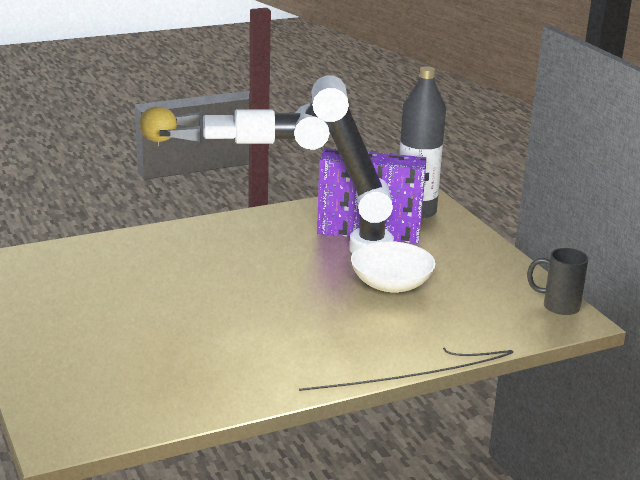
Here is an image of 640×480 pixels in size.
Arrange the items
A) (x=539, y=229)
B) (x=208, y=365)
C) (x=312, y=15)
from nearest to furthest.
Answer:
(x=208, y=365) → (x=539, y=229) → (x=312, y=15)

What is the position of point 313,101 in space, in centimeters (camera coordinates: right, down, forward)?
(-1.2, -25.0, 202.9)

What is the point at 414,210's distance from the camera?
2216 millimetres

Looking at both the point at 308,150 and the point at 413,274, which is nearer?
the point at 413,274

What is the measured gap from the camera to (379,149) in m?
4.932

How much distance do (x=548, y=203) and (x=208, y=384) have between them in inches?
44.07

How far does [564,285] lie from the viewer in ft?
6.532

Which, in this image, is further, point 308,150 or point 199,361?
point 308,150

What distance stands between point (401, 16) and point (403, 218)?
4.024 m

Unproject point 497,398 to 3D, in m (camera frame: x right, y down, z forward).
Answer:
(0.465, 0.415, 2.950)

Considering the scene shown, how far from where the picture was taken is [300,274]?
211.7cm

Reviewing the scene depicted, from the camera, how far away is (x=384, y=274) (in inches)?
83.45

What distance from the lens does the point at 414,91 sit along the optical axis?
2.259 m

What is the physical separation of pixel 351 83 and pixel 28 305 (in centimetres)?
388.6

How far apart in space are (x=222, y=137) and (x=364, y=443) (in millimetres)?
1282

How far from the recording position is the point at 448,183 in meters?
4.631

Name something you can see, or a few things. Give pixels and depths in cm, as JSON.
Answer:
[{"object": "box", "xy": [344, 195], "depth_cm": 222.3}, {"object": "bottle", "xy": [425, 133], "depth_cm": 226.4}]

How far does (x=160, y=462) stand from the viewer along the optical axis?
2.957 meters
